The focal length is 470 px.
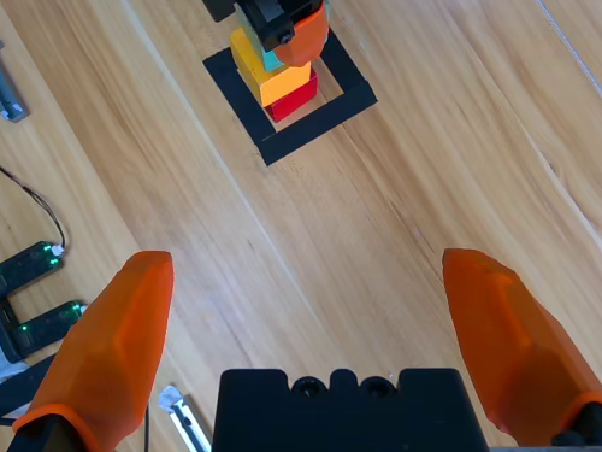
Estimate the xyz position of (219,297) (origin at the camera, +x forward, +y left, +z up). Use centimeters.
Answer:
(36.4, 6.3, -5.5)

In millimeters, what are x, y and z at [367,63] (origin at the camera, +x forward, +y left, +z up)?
(383, -53, 130)

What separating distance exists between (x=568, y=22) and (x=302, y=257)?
0.935ft

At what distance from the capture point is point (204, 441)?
0.348 meters

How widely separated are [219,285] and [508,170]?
24.3cm

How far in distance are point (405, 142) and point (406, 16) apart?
0.104 metres

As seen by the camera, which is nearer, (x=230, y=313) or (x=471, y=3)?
(x=230, y=313)

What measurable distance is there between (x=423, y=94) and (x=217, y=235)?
0.198 m

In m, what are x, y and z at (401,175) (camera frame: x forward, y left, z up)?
(0.373, -0.079, 0.039)

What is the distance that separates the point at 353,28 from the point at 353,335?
24.5 centimetres

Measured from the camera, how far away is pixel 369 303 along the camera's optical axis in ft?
1.192

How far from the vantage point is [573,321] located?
0.362m

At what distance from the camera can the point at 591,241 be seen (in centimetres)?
36.7

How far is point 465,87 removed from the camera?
38.0 cm

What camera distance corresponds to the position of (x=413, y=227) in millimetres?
369

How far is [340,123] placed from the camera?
37.8 cm

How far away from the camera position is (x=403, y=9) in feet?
1.270

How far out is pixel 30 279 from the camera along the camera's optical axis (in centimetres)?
35.2

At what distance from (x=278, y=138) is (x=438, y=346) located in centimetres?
20.4
